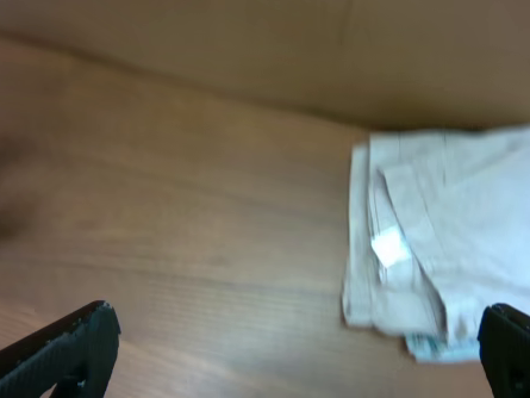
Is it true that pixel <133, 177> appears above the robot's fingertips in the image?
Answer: Yes.
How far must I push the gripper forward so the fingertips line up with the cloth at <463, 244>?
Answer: Approx. 12.1in.
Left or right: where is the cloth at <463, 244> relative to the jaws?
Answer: right
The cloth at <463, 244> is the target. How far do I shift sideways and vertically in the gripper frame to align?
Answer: Right 7.5in, down 7.2in.
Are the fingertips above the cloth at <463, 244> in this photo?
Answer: No.
